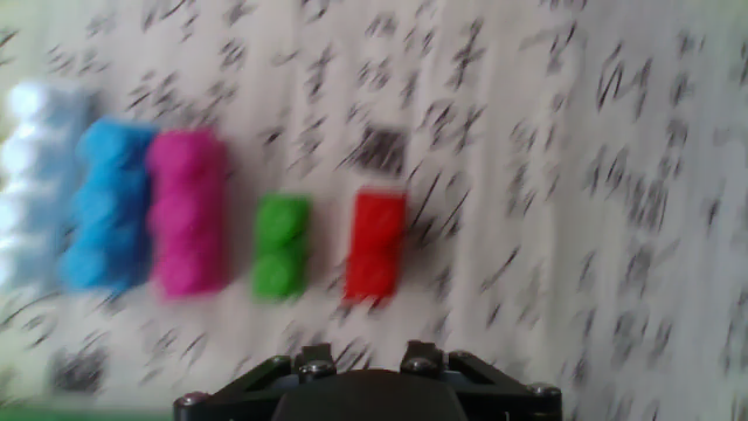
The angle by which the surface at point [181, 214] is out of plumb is 76°.
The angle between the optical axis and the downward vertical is 4°.
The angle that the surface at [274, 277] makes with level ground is 17°.
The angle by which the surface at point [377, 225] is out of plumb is 66°.
